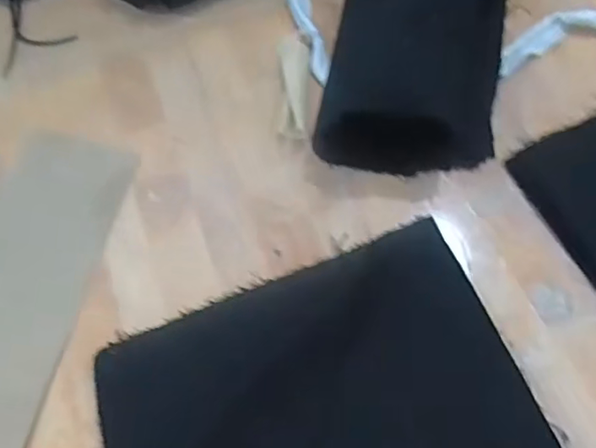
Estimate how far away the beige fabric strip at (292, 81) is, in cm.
63.7
